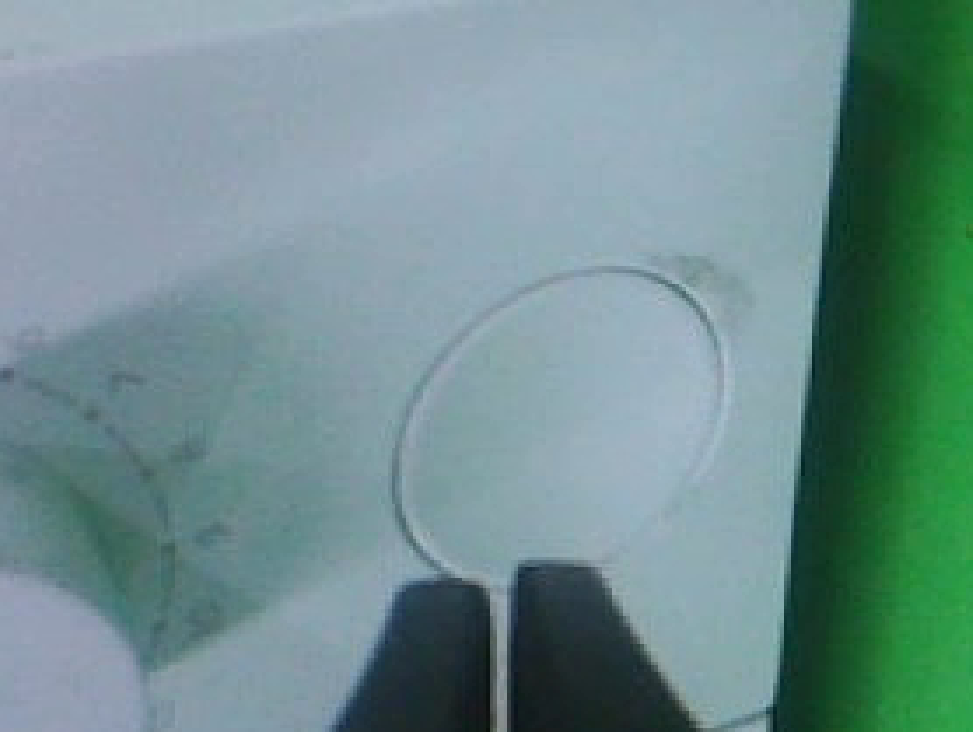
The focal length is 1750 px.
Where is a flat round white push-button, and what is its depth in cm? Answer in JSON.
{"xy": [565, 418], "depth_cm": 15.5}
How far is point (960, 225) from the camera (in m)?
0.174
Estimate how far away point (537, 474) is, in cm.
15.7
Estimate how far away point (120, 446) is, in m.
0.140
